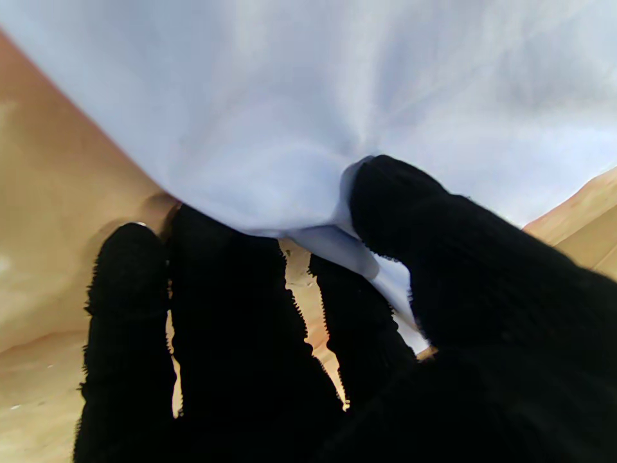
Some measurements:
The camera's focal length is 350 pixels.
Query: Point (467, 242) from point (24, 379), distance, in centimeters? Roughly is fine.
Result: 16 centimeters
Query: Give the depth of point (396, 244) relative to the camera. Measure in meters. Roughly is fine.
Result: 0.08 meters
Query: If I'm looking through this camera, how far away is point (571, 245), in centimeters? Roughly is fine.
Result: 44 centimeters
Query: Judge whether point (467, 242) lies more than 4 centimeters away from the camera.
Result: yes
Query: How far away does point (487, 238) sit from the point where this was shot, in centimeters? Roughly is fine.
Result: 7 centimeters
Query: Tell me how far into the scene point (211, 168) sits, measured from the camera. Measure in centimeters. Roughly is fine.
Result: 10 centimeters
